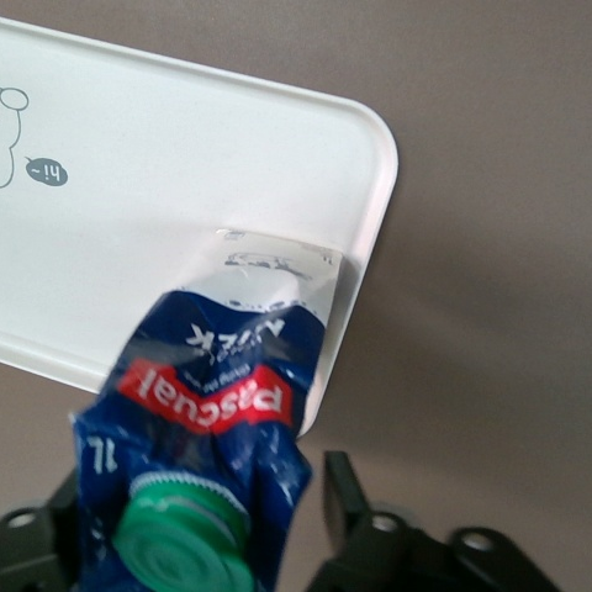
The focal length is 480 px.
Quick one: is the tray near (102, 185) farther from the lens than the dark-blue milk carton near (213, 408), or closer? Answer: Farther.
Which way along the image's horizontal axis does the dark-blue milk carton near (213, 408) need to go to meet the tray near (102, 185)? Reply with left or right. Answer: Left.
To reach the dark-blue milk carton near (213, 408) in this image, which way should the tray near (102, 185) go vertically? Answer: Down.
